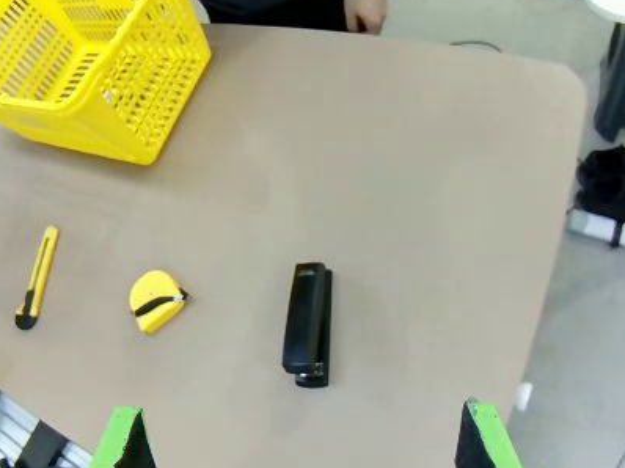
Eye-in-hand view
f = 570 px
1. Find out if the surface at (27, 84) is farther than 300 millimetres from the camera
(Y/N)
Y
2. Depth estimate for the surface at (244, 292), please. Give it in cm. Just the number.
60.4
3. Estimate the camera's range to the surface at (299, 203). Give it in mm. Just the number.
628
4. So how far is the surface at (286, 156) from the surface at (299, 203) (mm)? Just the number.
66
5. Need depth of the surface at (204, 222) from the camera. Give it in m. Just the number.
0.656
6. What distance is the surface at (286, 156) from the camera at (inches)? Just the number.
25.9
